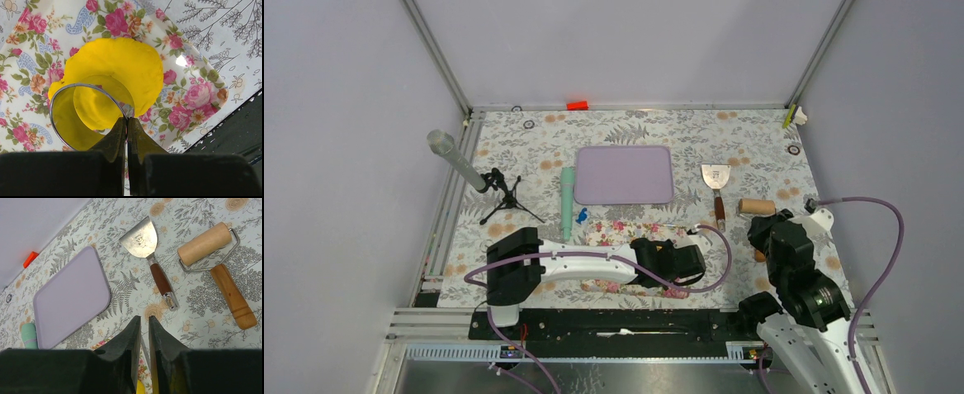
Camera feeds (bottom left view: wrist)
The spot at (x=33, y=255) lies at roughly 75.1 cm from the camera.
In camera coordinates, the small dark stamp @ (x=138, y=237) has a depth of 42.2 cm.
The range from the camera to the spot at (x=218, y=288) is 29.9 cm.
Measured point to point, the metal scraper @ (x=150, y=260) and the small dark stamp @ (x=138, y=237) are 6.8 cm apart.
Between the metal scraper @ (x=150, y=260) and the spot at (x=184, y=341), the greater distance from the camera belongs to the metal scraper @ (x=150, y=260).
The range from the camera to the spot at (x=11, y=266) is 78.3 cm.
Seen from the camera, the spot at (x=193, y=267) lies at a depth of 35.0 cm.
